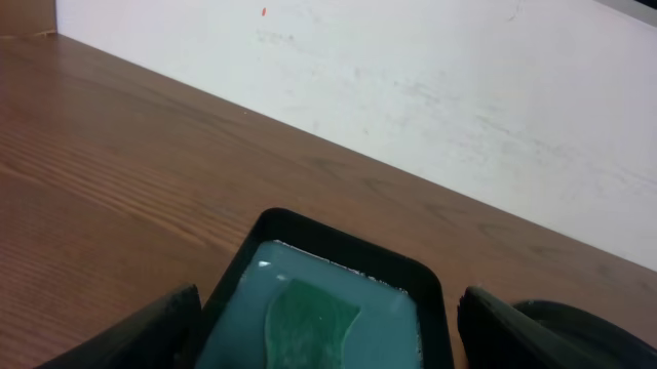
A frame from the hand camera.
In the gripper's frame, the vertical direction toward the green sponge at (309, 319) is down.
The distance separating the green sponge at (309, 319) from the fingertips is 19.8 centimeters.
